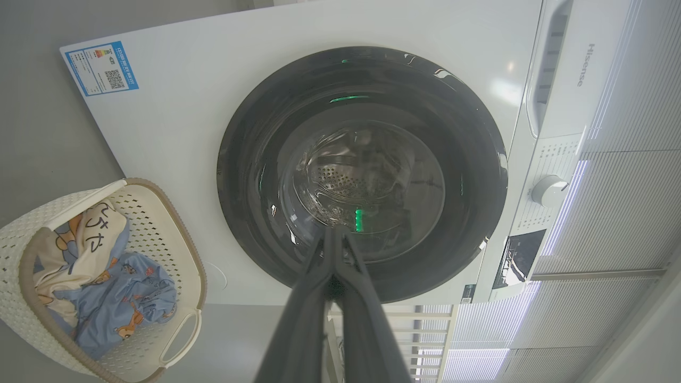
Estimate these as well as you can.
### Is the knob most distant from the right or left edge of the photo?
left

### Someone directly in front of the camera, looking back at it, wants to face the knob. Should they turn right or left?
left

